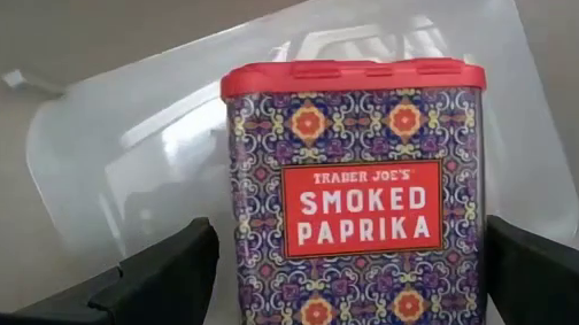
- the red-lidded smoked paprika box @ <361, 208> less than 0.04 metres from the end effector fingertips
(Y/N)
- Y
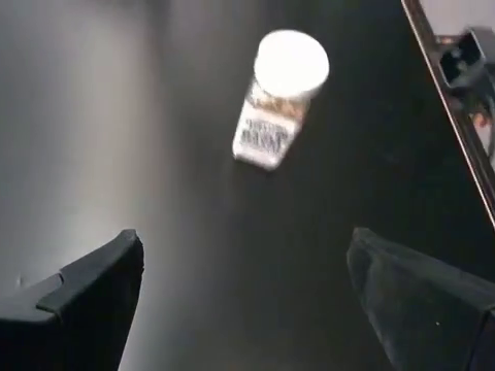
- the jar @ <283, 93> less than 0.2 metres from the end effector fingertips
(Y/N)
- Y
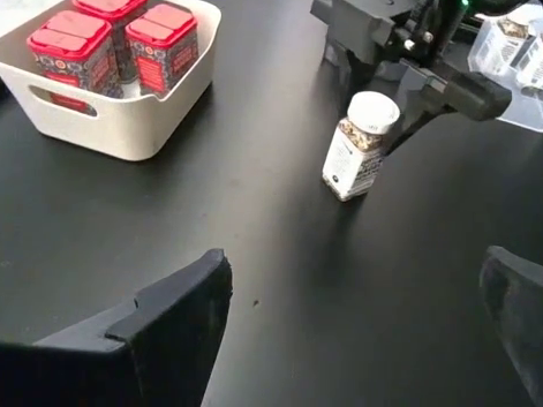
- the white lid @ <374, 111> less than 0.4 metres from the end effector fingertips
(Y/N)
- Y
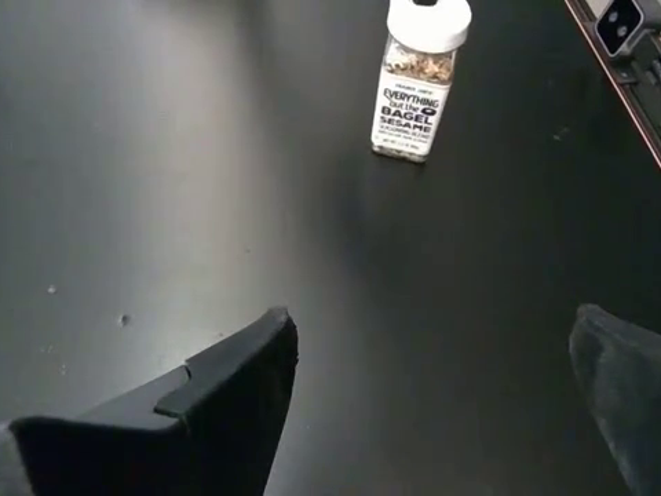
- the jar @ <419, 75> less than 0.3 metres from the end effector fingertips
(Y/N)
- Y
